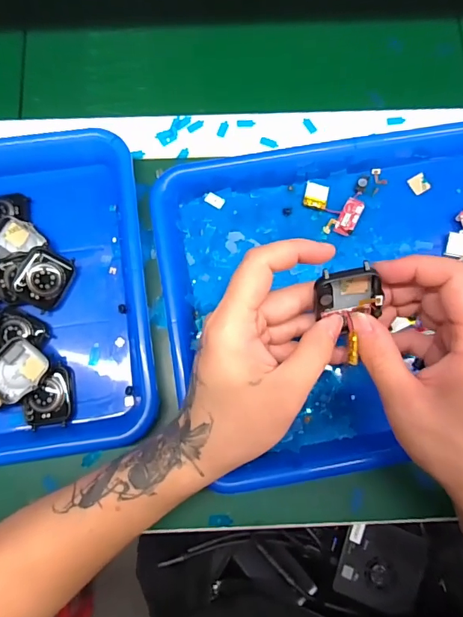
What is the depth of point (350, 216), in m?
0.34
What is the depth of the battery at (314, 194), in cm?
35.2
